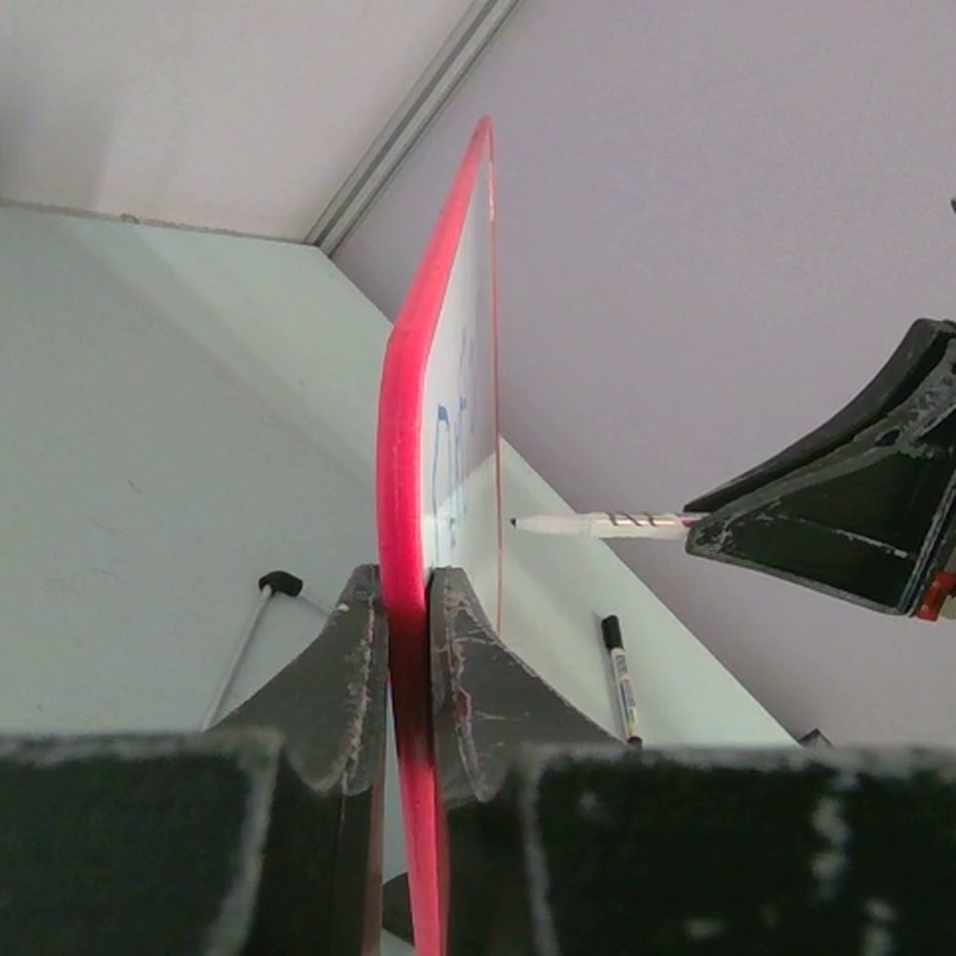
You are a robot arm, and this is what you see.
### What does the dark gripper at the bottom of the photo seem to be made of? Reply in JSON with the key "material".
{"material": "plastic"}

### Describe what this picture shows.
A dark gripper holds a thin white board with a pinkish-red edge and blue writing over a pale table, while a second gripper on the right points a pen at it.

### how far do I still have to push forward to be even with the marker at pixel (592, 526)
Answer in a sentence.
Moving straight along its axis, the tool tip reaches the level of the marker at pixel (592, 526) after 4.7 in.

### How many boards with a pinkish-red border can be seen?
There is one board with a pinkish-red border.

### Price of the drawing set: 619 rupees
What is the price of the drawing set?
The drawing set costs 619 rupees.

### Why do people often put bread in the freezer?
Freezing bread keeps it from going stale or mouldy for much longer.

